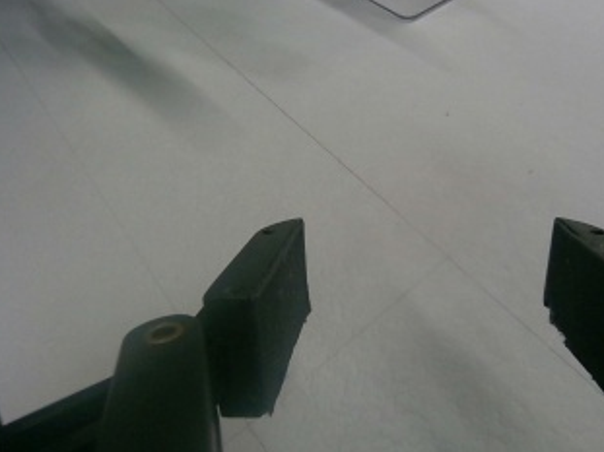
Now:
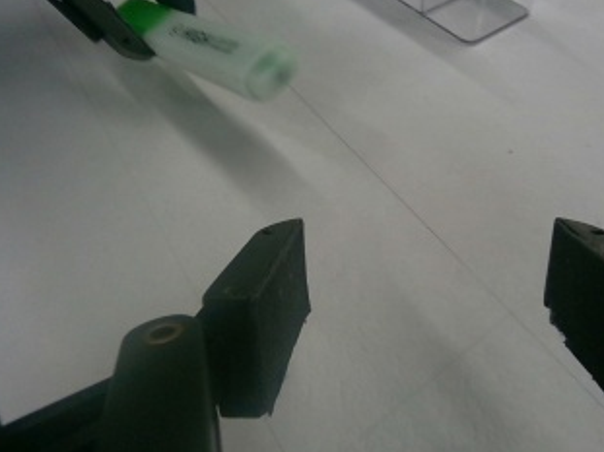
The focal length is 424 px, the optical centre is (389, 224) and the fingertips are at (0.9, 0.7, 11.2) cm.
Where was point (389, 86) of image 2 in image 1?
[332, 62]
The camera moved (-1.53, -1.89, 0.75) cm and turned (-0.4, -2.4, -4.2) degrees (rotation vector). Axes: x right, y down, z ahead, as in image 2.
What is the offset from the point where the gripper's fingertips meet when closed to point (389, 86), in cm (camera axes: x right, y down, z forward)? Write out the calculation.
In image 1: (332, 62)
Lens distortion: small
With the camera's turn undone = (332, 62) rotated by (0.4, 2.4, 4.2) degrees = (362, 56)
Disparity in y = 56 - 86 = -30 px
Pixels from centre = 56 - 224 = -168 px
Depth = (focal length · move down - pixels from centre · move ahead) / disparity = (424 · (-1.89) - (-168) · 0.75) / (-30) = (-801.36 - (-126)) / (-30) = -675.36 / (-30) = 22.5 cm
Right of the camera = (x - centre x) · depth / focal length = (389 - 389) · 22.5 / 424 = 0.0 cm
Down from the camera = (y - centre y) · depth / focal length = (86 - 224) · 22.5 / 424 = -7.3 cm
From the fingertips = (right, down, depth) - fingertips = (0.0, -7.3, 22.5) - (0.9, 0.7, 11.2) = (-0.9, -8.0, 11.3) cm
Between the fingers? no
